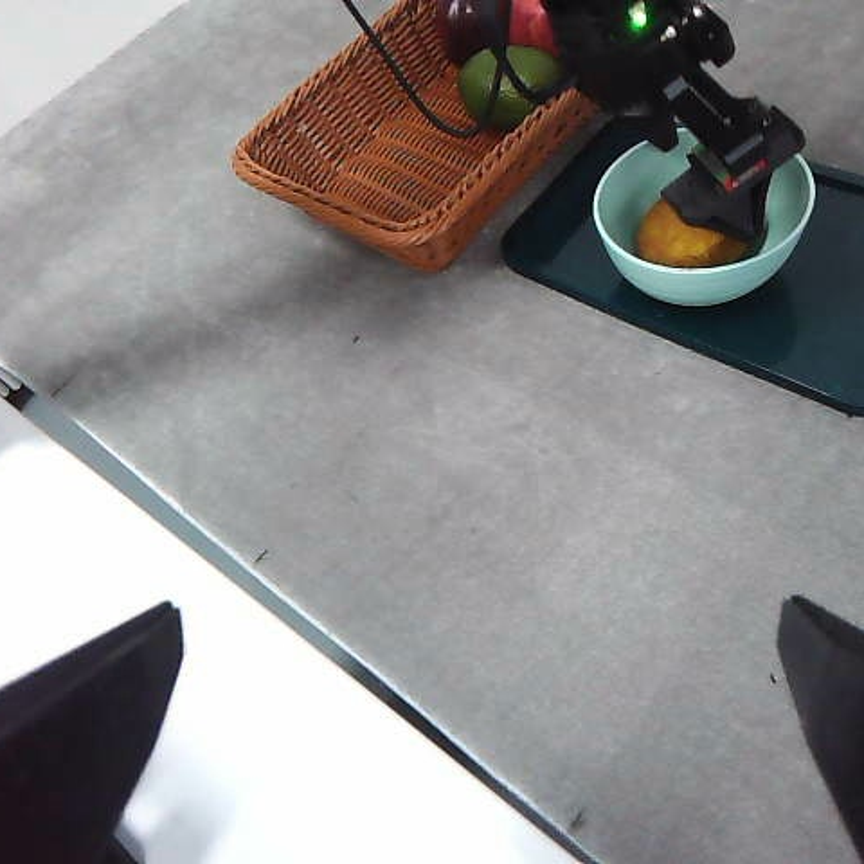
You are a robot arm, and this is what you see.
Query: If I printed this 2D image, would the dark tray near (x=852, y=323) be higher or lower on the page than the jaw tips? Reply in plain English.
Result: The dark tray near (x=852, y=323) is higher in the 2D image.
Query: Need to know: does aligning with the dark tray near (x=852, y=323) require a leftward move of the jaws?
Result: no
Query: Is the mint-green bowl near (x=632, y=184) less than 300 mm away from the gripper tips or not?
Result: no
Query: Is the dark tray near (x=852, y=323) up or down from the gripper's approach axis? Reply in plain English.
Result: For pointing at the dark tray near (x=852, y=323), the required vertical shift in the tool frame is down.
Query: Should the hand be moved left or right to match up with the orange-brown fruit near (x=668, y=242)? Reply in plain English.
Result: Compared with the jaws, the orange-brown fruit near (x=668, y=242) is off to the right.
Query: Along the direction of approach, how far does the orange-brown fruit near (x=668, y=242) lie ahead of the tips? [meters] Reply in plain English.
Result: The forward distance from the fingertips along the gripper's axis to the orange-brown fruit near (x=668, y=242) is 0.364 m.
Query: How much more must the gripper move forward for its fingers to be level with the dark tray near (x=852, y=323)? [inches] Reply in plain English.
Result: Moving straight along its axis, the tool tip reaches the level of the dark tray near (x=852, y=323) after 13.4 in.
